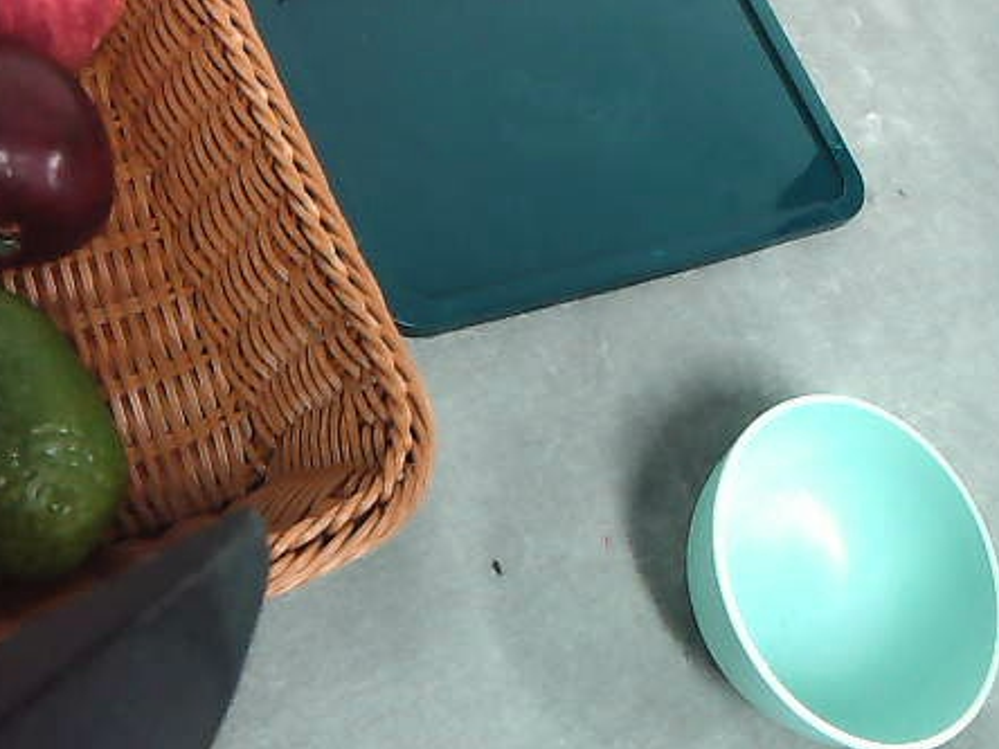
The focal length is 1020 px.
> Please give the horizontal and the vertical move that line up the jaws with the bowl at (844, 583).
Right 3.0 inches / down 7.0 inches
> how much distance between gripper fingers and the avocado
About 7.5 inches
> What is the current distance between the fingertips and the dark teal tray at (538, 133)?
About 12.9 inches
